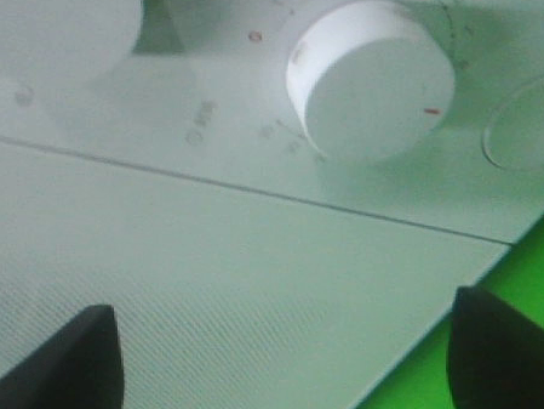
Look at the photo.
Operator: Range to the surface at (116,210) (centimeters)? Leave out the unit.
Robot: 17.0
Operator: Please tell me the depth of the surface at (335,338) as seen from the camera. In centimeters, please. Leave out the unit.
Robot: 23.0
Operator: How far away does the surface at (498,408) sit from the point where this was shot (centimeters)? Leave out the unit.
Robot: 9.4
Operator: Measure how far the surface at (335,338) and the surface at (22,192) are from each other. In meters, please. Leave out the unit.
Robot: 0.125
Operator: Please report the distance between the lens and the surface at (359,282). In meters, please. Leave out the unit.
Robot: 0.209
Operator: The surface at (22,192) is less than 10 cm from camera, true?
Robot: no
